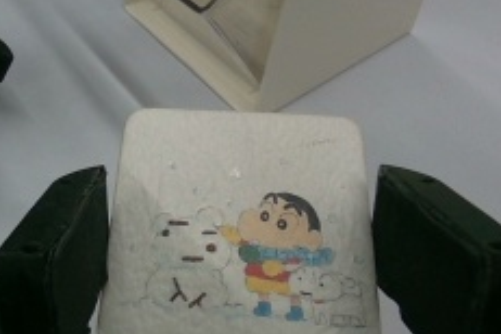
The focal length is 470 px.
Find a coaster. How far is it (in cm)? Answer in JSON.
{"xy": [241, 287], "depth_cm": 8.7}
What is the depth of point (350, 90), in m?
0.261
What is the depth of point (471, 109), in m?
0.249
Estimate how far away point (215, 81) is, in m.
0.268
